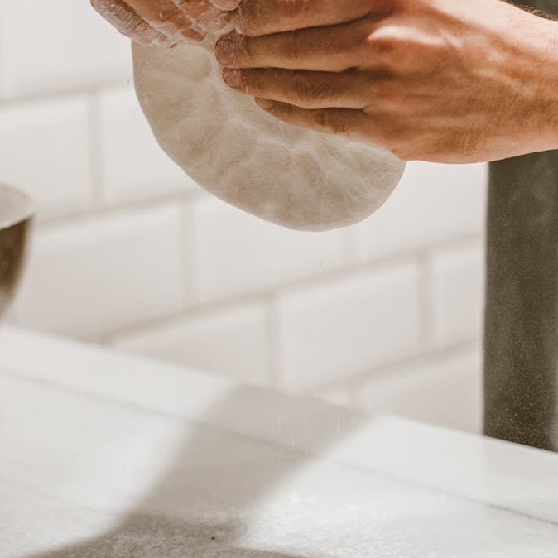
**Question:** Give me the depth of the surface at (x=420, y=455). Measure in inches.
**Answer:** 46.8 in

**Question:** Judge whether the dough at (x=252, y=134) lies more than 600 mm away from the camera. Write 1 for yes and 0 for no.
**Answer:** 1

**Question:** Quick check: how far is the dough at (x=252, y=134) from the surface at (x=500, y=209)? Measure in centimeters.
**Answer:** 29.6 cm

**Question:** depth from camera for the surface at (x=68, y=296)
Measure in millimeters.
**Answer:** 1576 mm

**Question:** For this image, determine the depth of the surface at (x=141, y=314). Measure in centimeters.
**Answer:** 162.5 cm

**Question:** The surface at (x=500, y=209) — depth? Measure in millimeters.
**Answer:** 1352 mm

